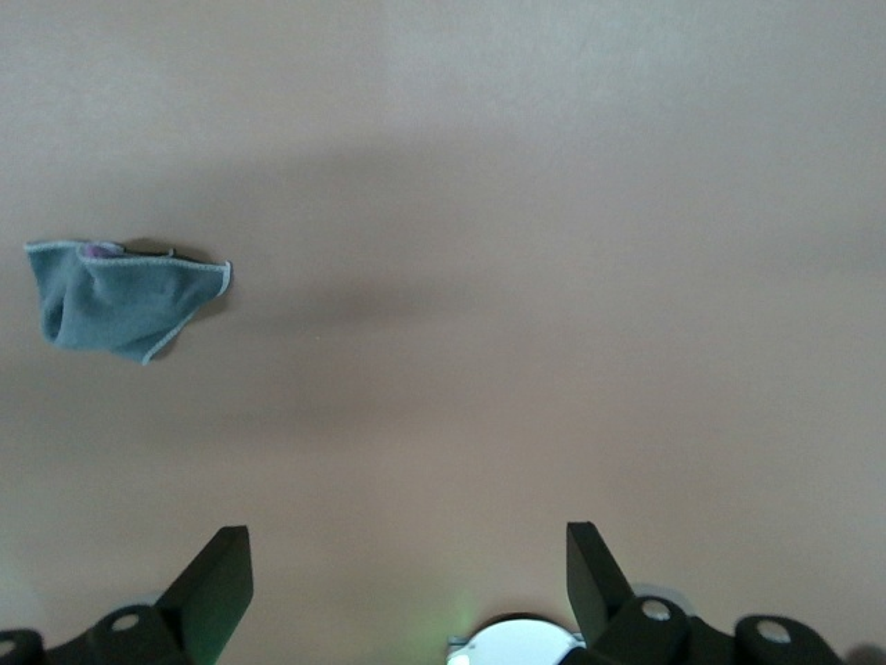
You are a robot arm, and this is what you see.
### In the wrist image, what vertical offset does the towel @ 108,298 have from the end effector's pointing axis?
1: down 5.7 centimeters 2: up 5.7 centimeters
2

### Say whether the towel @ 108,298 is left of the gripper.
1: Yes 2: No
1

### By how much should the gripper move forward to bring its tips level with the towel @ 108,298?
1: 30.1 centimeters 2: 15.8 centimeters
1

